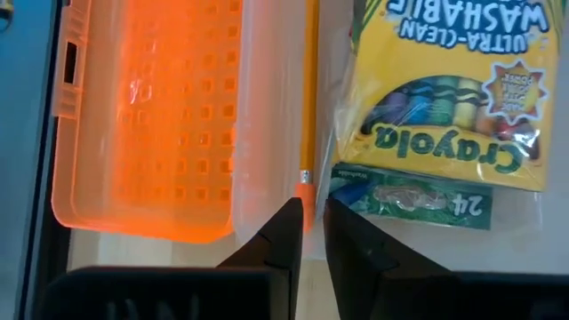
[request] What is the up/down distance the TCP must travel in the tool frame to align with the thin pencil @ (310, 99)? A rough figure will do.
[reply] 3 centimetres up
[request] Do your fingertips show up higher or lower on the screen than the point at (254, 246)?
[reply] higher
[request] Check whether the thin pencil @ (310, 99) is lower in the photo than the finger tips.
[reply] no
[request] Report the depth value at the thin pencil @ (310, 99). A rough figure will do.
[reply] approximately 15 centimetres
